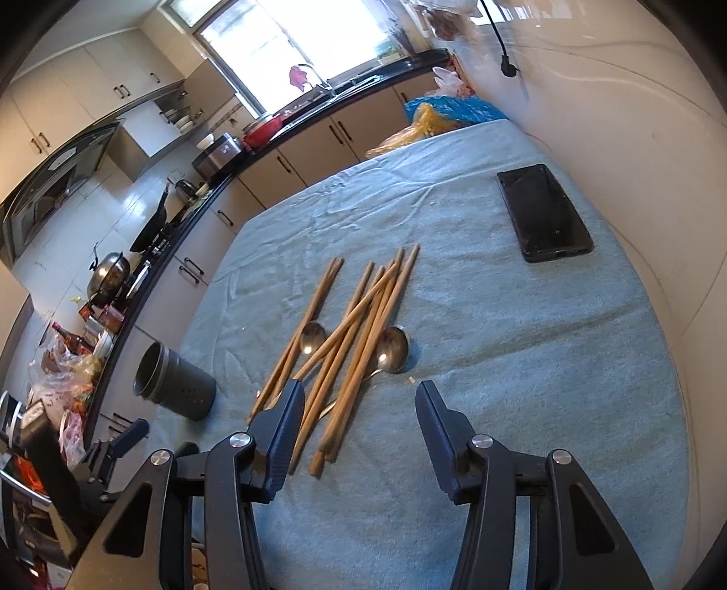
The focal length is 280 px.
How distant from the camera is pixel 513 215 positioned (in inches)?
10.56

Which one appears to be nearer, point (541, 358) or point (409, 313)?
point (541, 358)

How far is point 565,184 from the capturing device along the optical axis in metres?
0.257

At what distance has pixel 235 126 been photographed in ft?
5.777

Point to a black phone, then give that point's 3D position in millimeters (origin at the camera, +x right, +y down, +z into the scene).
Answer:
[544,212], at (193, -91, 246)

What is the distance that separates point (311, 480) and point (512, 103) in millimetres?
916

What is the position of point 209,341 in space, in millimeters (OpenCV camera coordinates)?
(-264, 76, 424)

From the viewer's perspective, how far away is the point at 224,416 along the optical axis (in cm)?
29.7

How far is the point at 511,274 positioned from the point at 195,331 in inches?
21.15

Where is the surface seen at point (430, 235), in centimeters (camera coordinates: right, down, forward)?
(7.9, -7.1, 32.1)

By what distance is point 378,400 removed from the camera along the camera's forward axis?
22.2 centimetres

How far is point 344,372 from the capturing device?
258 mm

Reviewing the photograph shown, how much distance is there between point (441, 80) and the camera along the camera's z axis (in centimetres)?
88.9

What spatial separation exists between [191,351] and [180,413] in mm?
165

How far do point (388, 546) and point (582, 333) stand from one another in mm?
213

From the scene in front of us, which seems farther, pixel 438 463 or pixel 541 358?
pixel 541 358

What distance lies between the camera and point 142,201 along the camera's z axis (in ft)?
4.558

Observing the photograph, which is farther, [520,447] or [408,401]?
[408,401]
